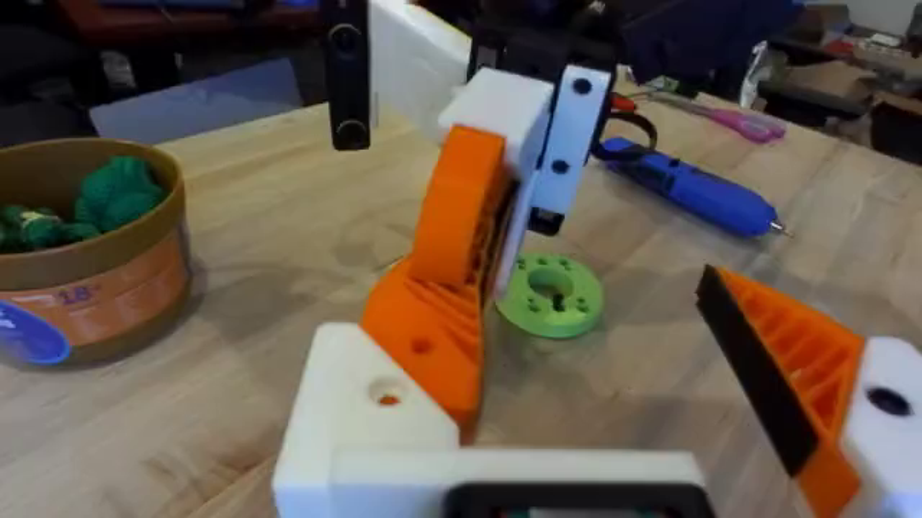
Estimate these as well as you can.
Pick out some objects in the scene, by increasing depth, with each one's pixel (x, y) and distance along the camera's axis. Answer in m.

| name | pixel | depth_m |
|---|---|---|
| brown round container | [110, 295] | 0.308 |
| green yarn | [121, 192] | 0.337 |
| green plastic disc | [546, 295] | 0.435 |
| blue electric screwdriver | [738, 210] | 0.532 |
| pink scissors | [762, 130] | 0.777 |

